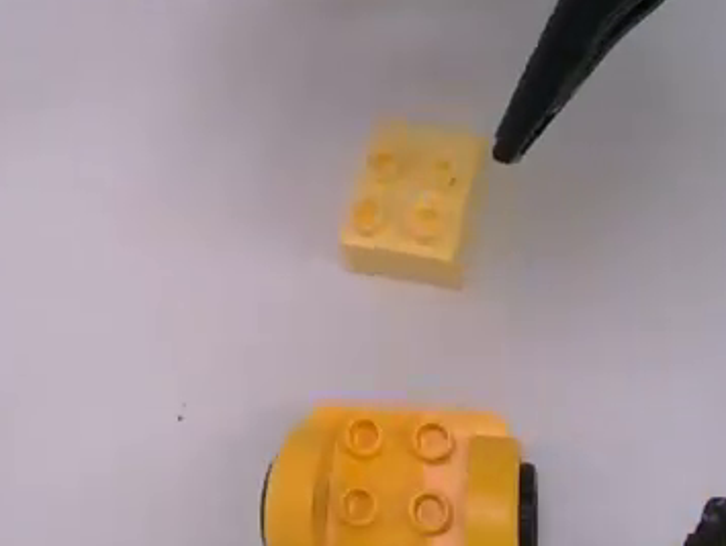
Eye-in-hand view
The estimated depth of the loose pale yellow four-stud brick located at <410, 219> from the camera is 0.212 meters.
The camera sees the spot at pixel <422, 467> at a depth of 0.184 meters.
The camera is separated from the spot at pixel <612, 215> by 0.224 meters.
